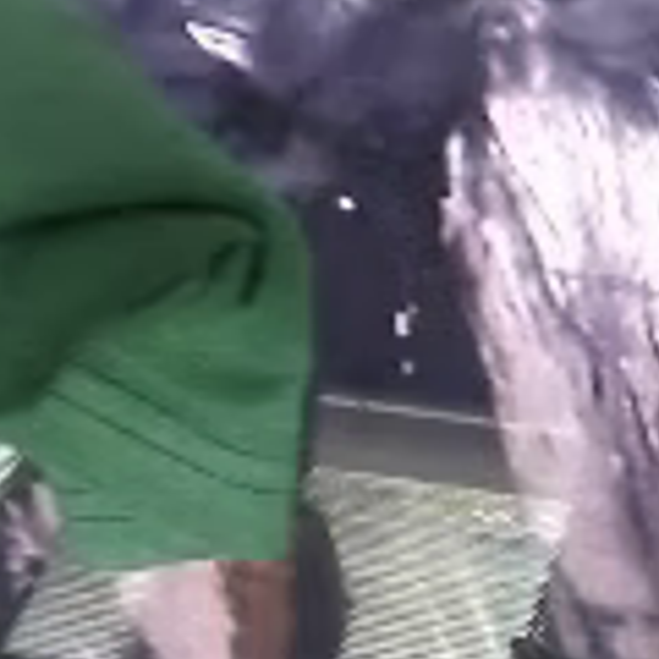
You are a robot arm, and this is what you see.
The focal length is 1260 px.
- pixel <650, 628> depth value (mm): 256
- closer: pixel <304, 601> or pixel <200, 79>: pixel <200, 79>
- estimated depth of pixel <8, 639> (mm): 294
